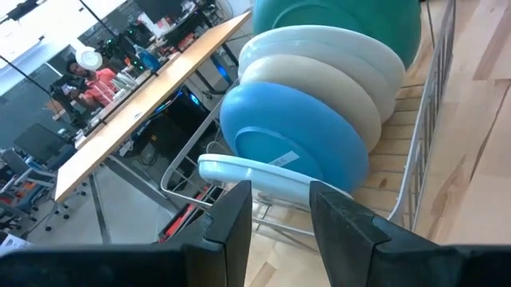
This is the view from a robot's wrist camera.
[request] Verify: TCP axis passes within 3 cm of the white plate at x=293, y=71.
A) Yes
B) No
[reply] B) No
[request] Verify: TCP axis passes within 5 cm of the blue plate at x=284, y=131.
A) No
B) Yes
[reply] B) Yes
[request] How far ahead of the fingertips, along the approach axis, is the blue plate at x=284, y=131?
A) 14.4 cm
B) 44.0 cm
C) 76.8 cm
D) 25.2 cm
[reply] A) 14.4 cm
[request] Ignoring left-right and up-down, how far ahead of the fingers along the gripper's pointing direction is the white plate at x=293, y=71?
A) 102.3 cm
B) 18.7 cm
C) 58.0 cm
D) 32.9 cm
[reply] B) 18.7 cm
